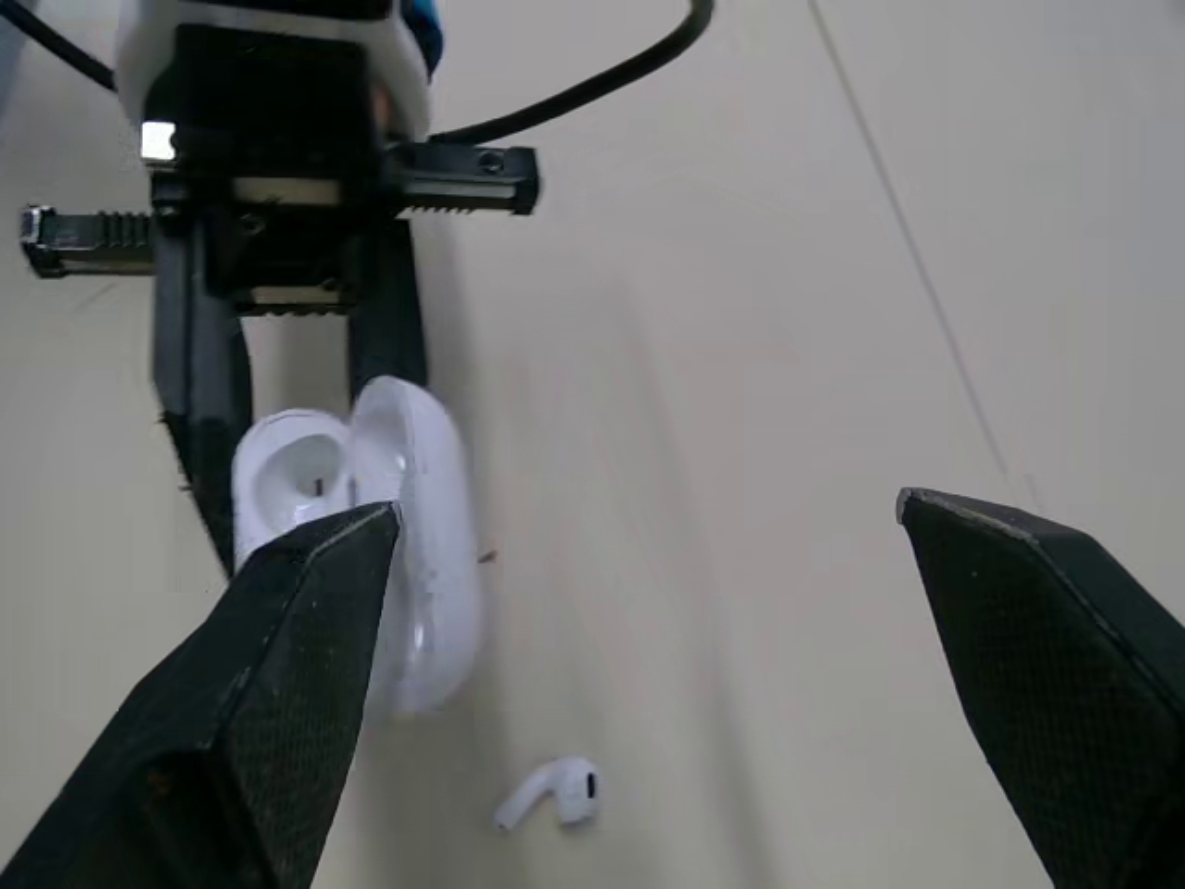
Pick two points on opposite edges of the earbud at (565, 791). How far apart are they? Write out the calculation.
Real size ~ 2.5 cm
Endpoints: (512, 793), (599, 790)
Size in pixels = sqrt((599 - 512)**2 + (793 - 790)**2) = 87 px
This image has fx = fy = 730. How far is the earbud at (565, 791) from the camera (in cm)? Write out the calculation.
Depth = focal length * real size / size in pixels = 730 * 2.5 / 87 = 21.0 cm
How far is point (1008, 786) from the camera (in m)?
0.08
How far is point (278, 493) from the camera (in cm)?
11.5
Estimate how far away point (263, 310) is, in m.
0.15
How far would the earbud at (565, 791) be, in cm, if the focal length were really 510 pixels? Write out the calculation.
Depth = focal length * real size / size in pixels = 510 * 2.5 / 87 = 14.7 cm
